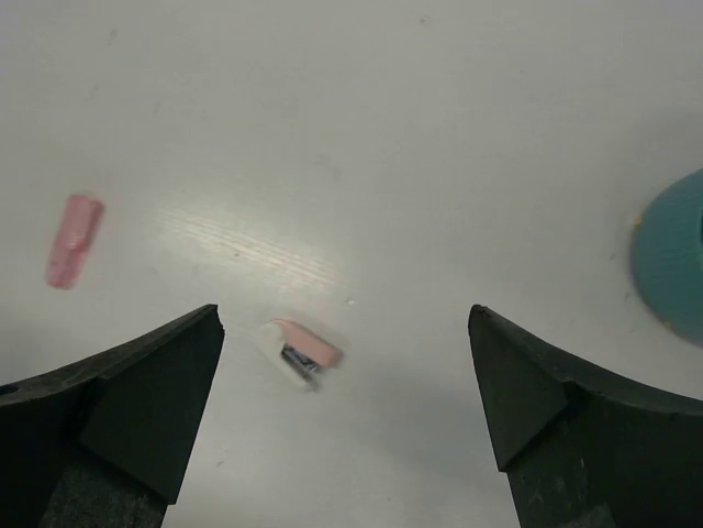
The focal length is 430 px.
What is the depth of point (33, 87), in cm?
40.6
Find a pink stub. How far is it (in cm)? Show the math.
Pixel: (84, 209)
Opposite edges: (57, 287), (88, 197)
Size in pixels = sqrt((88 - 57)^2 + (287 - 197)^2) = 95 px
Physical size ≈ 8.5 cm
Depth = focal length * physical size / size in pixels = 430 * 8.5 / 95 = 38.5 cm
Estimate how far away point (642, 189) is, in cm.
38.2
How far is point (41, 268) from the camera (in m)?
0.386
